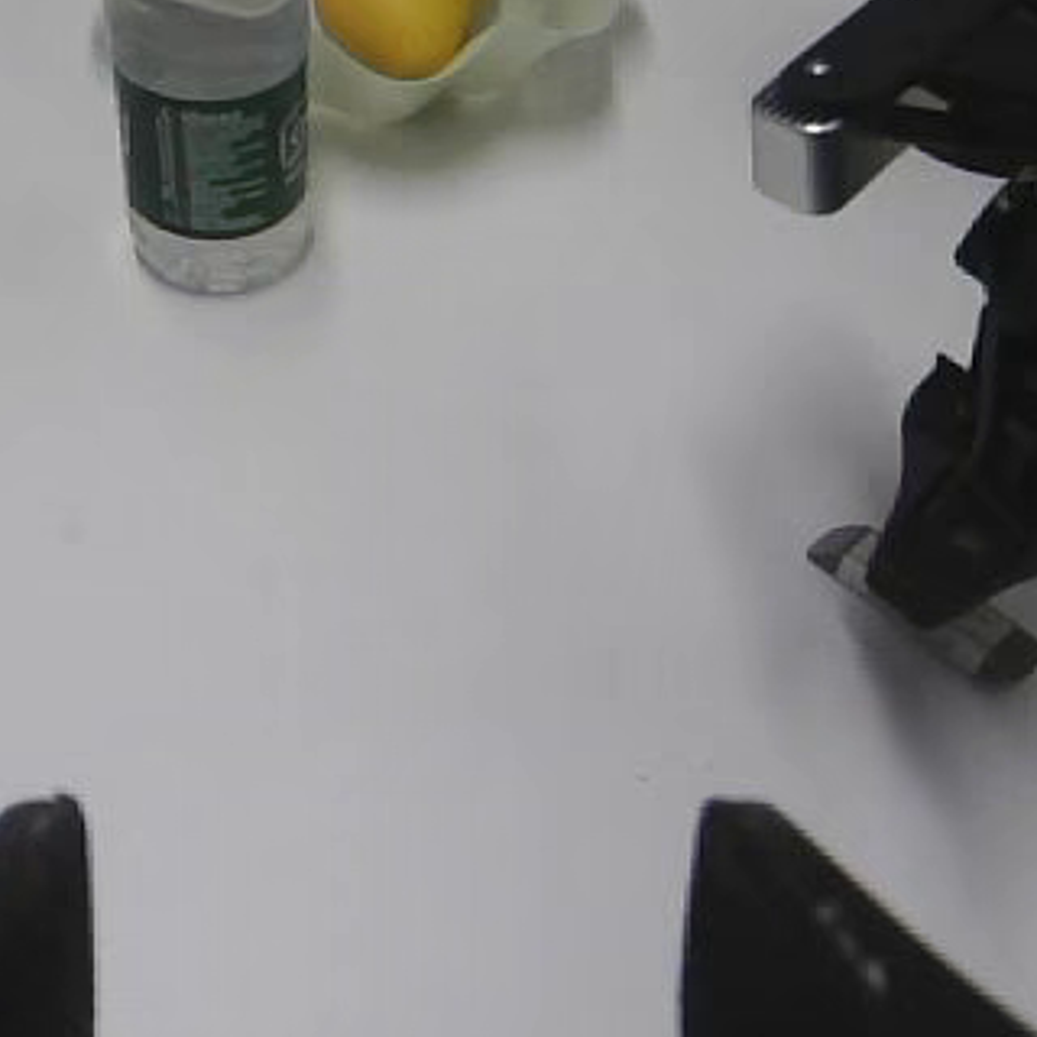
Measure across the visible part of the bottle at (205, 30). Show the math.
Physical size ~ 5.7 cm
Endpoints: (108, 30), (309, 30)
Apparent size = 309 - 108 = 201 px
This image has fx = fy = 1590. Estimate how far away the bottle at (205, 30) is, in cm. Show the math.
Distance = focal length * physical size / apparent size = 1590 * 5.7 / 201 = 45.1 cm
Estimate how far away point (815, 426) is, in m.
0.482
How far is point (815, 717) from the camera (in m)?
0.411
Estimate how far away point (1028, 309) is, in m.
0.330
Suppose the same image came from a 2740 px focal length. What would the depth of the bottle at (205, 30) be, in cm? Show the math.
Distance = focal length * physical size / apparent size = 2740 * 5.7 / 201 = 77.7 cm
